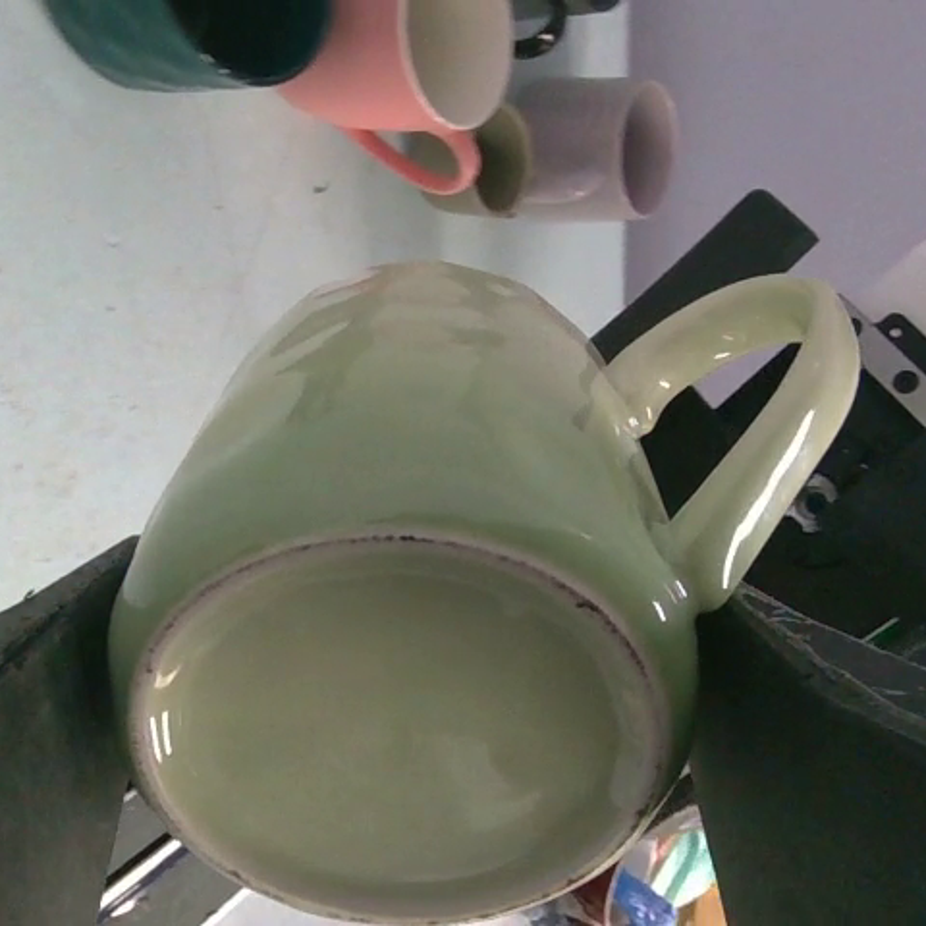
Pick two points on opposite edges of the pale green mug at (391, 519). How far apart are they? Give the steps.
Real size ≈ 7.0 cm
Opposite edges: (202, 432), (695, 658)
Size in the image = √((695 - 202)² + (658 - 432)²) = 542 px
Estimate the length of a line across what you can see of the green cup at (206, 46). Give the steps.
Real size ≈ 10.1 cm
Opposite edges: (72, 46), (321, 46)
Size in the image = 321 - 72 = 249 px
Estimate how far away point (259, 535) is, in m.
0.094
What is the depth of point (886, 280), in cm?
22.4
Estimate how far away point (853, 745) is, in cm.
7.8
